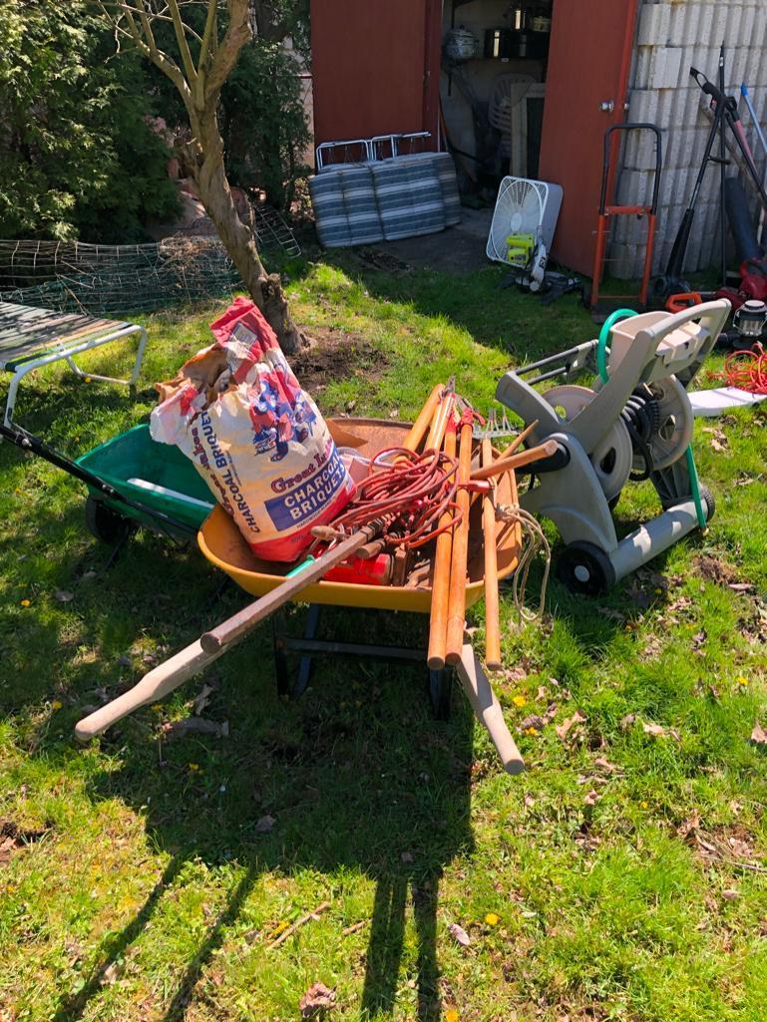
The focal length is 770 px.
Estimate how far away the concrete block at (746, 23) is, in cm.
765.6
